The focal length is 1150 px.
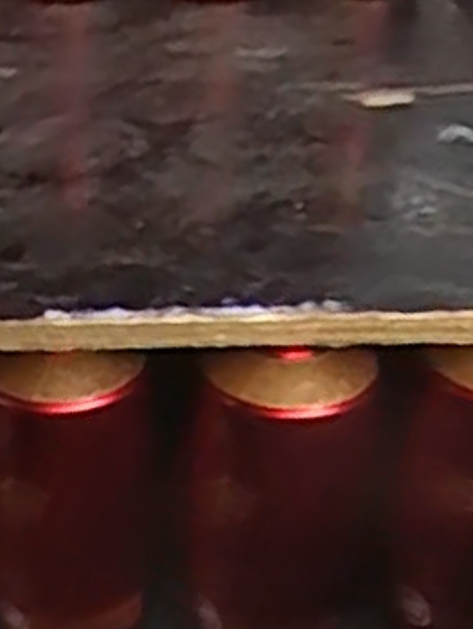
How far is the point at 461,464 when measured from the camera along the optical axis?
0.50m

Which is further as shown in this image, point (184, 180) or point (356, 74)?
point (356, 74)

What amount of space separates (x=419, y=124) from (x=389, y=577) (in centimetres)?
22.6

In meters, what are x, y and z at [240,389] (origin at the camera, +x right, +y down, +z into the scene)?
(0.001, 0.031, 0.472)

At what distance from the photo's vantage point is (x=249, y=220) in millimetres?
496

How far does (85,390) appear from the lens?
468 millimetres

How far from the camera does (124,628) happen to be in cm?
55.4

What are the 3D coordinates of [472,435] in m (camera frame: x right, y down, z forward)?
(0.098, 0.051, 0.493)

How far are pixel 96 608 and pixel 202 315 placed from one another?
0.632 feet

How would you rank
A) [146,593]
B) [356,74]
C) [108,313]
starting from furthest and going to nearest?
[356,74], [146,593], [108,313]

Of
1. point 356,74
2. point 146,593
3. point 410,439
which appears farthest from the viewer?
point 356,74

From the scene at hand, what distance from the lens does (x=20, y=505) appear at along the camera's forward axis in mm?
497

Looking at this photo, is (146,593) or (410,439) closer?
(410,439)

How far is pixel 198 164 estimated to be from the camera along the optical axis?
550mm

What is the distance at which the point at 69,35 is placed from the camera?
79.1 centimetres

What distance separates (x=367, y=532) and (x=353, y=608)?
0.05 metres

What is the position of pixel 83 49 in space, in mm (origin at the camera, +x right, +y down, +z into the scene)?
(-104, -180, 777)

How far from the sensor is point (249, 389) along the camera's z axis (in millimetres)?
472

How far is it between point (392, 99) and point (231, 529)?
0.25 meters

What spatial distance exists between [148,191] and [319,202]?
80mm

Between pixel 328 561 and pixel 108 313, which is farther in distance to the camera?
pixel 328 561

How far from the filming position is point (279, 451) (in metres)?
0.53

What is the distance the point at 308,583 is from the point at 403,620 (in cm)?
4.8
